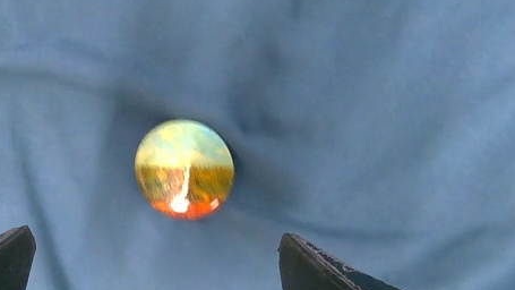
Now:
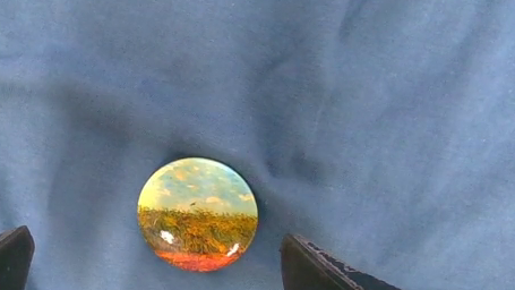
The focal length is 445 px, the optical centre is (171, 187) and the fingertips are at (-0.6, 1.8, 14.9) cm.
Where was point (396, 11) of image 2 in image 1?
out of view
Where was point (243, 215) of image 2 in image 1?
[221, 167]
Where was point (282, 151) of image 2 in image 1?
[250, 112]
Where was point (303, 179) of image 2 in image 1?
[269, 135]
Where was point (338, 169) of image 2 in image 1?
[299, 126]
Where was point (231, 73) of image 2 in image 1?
[205, 50]
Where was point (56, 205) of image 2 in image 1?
[68, 168]
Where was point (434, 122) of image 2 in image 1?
[376, 83]
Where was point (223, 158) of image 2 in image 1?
[201, 119]
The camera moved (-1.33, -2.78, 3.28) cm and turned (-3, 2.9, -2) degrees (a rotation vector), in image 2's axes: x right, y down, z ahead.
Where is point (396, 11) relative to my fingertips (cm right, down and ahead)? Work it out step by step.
In image 1: out of view, so can't triangulate
Estimated depth ≈ 14.6 cm
Right of the camera = (x − centre x) × depth / focal length = (396 − 171) × 14.6 / 445 = 7.4 cm
Down from the camera = (y − centre y) × depth / focal length = (11 − 187) × 14.6 / 445 = -5.8 cm
Offset = (right, down, depth) − fingertips = (7.4, -5.8, 14.6) − (-0.6, 1.8, 14.9) = (8.0, -7.6, -0.3) cm
Between the fingers? no
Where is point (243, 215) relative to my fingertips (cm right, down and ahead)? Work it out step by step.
In image 1: (221, 167)
Lens distortion: small
Without the rotation = (221, 167) rotated by (3, -2.9, 2) degrees = (200, 145)
Disparity in y = 145 − 215 = -70 px
Pixels from centre = 145 − 187 = -42 px
Depth = (focal length × move down − pixels from centre × move ahead) / disparity = (445 × (-2.78) − (-42) × 3.28) / (-70) = (-1237.1 − (-137.76)) / (-70) = -1099.34 / (-70) = 15.7 cm
Right of the camera = (x − centre x) × depth / focal length = (243 − 171) × 15.7 / 445 = 2.5 cm
Down from the camera = (y − centre y) × depth / focal length = (215 − 187) × 15.7 / 445 = 1.0 cm
Offset = (right, down, depth) − fingertips = (2.5, 1.0, 15.7) − (-0.6, 1.8, 14.9) = (3.1, -0.8, 0.8) cm
Between the fingers? maybe
